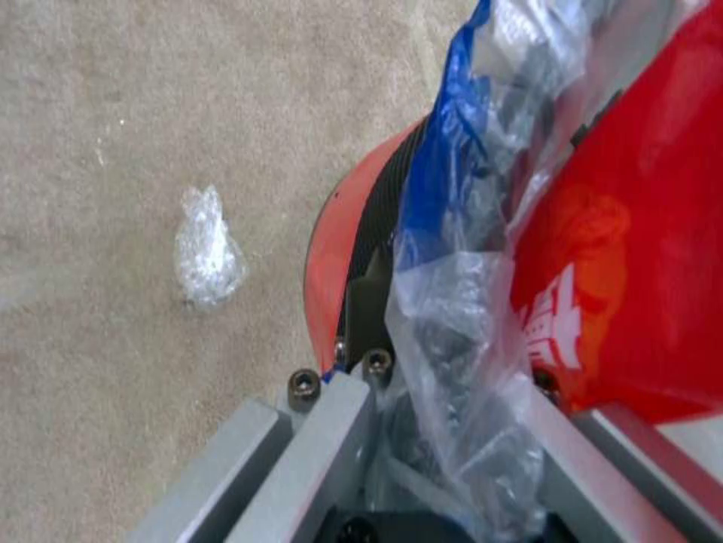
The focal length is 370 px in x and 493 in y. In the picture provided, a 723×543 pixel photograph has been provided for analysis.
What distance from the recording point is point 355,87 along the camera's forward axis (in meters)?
0.663

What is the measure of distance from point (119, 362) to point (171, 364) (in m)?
0.052

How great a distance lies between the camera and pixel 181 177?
19.11 inches

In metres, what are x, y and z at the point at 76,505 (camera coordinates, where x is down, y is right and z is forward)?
(0.174, -0.282, 0.362)

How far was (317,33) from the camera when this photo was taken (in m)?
0.654

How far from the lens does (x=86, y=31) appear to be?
0.481 m

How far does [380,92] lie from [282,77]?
0.617 ft

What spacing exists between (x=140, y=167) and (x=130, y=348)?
17.5 cm

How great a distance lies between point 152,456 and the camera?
1.301ft

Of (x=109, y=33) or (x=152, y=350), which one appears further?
(x=109, y=33)

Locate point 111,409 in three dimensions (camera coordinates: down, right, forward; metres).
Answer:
(0.111, -0.267, 0.392)

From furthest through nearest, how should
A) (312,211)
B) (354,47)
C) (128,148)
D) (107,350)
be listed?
(354,47) > (312,211) > (128,148) > (107,350)

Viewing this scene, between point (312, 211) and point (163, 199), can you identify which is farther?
point (312, 211)

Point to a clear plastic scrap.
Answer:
[205,250]

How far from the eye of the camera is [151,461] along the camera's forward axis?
0.395 m

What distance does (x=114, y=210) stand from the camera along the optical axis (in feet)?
1.446

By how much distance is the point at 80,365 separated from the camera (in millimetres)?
390

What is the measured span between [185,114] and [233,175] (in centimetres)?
9.1
